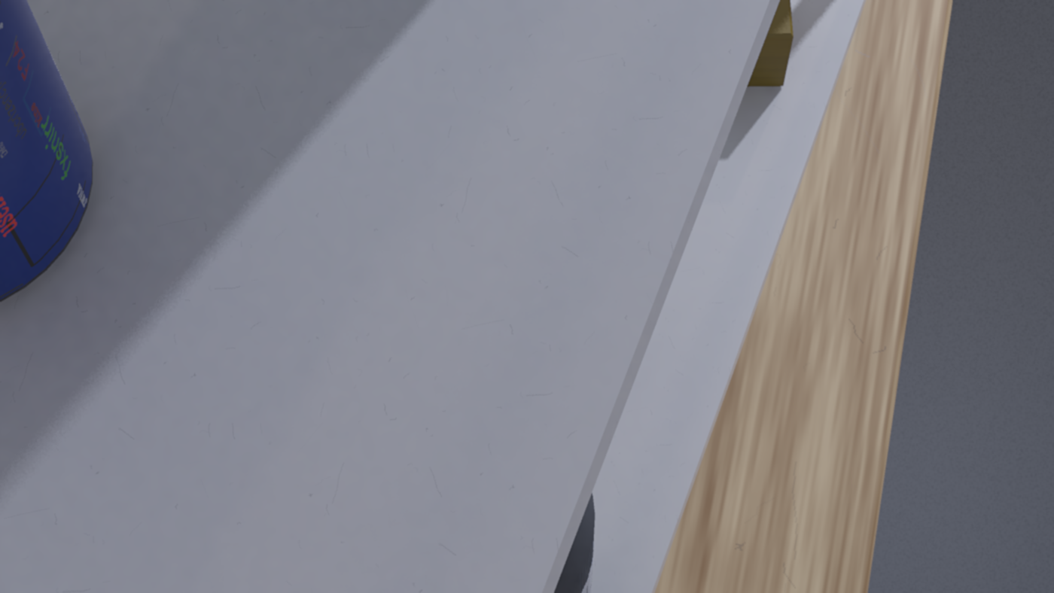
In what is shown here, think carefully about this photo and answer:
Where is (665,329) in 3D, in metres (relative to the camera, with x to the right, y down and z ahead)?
(0.049, 0.012, 0.647)

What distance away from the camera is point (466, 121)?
0.331m

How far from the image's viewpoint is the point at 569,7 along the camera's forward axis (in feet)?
1.122

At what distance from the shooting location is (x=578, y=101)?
333 millimetres

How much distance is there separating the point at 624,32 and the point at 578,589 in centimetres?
18.8

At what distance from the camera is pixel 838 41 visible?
0.699 m

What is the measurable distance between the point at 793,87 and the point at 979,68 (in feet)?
3.719

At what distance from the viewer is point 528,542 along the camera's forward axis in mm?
296

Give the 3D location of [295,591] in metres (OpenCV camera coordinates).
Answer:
(-0.037, 0.048, 0.293)

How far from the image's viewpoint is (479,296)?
31.6 centimetres

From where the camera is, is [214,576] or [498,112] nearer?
[214,576]

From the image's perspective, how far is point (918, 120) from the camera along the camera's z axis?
70.2 cm

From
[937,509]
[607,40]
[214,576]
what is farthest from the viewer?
[937,509]

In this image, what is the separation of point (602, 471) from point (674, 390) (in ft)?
0.129

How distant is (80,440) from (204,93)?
70mm

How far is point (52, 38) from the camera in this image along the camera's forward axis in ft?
1.118

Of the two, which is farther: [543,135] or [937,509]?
[937,509]

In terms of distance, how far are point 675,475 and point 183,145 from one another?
1.070 ft

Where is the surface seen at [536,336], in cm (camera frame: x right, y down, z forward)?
(0.2, 0.7, 31.2)

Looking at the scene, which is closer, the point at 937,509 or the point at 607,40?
the point at 607,40

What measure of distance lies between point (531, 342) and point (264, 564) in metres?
0.058

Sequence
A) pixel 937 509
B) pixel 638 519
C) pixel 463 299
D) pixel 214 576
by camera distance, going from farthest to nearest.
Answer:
pixel 937 509, pixel 638 519, pixel 463 299, pixel 214 576

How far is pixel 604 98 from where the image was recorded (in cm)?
33.3
